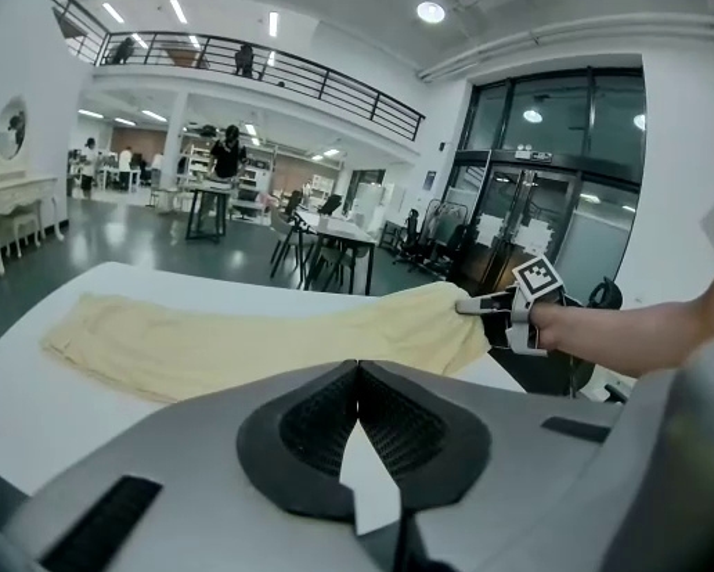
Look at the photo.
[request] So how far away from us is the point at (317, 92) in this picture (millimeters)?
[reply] 3312 mm
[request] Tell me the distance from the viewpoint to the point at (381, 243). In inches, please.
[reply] 211.7 in
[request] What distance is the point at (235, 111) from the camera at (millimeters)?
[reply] 3474 mm
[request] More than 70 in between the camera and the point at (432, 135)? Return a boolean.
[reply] True
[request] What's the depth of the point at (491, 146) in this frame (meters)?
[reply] 3.093 m
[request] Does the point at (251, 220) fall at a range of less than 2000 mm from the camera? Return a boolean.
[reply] False
